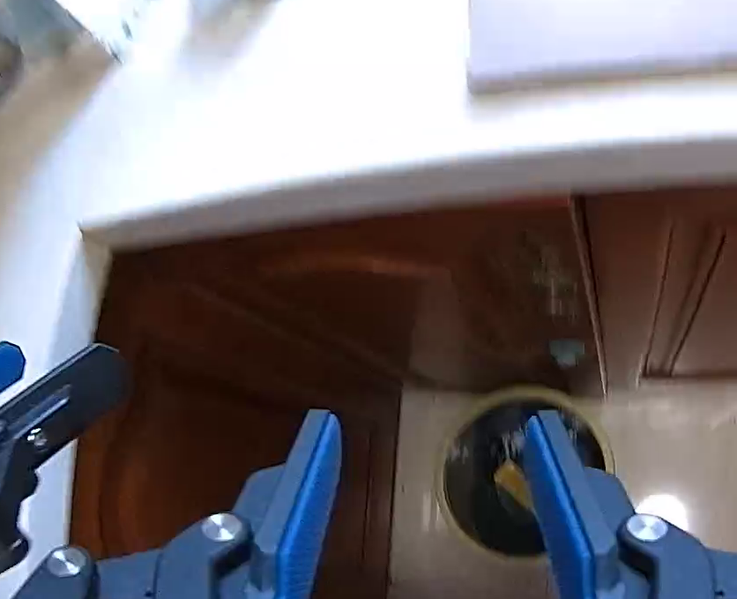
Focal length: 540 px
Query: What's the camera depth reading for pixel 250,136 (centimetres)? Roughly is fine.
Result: ~31 centimeters.
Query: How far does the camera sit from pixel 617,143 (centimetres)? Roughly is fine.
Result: ~21 centimeters.
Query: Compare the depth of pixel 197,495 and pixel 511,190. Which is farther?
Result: Pixel 197,495.
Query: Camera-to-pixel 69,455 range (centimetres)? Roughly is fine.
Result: ~35 centimeters.
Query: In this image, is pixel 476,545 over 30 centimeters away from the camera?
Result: Yes.
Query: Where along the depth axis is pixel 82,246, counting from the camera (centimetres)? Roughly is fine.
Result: ~38 centimeters.
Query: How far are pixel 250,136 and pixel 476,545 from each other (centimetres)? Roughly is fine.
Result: ~58 centimeters.
